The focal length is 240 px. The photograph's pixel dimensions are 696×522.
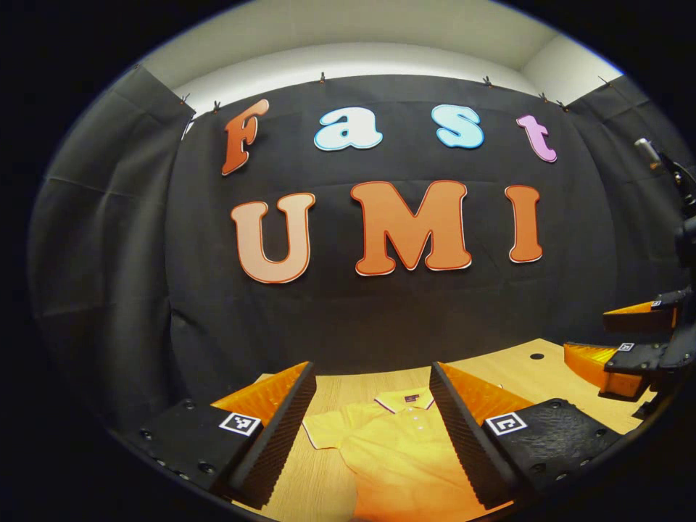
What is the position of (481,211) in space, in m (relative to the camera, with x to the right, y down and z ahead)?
(0.415, -0.181, 0.625)

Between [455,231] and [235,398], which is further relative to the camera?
[455,231]

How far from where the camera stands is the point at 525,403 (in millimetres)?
65

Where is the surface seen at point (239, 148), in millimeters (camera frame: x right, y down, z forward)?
(-400, -457, 678)

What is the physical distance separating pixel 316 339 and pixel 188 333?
52.0 cm

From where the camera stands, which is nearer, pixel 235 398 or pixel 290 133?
pixel 235 398

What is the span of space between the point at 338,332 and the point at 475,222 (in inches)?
22.98

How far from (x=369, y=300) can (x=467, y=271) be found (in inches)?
12.96

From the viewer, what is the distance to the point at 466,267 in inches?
25.63

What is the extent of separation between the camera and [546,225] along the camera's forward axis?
0.55 metres

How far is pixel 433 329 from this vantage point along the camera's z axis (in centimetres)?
68.3

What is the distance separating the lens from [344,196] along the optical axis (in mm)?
663

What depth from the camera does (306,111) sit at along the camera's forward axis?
0.65 meters

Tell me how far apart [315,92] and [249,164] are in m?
0.40

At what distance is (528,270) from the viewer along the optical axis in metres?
0.60

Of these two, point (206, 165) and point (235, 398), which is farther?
point (206, 165)

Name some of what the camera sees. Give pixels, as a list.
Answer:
- yellow shirt [389,446]

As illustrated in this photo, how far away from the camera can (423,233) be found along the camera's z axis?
643mm
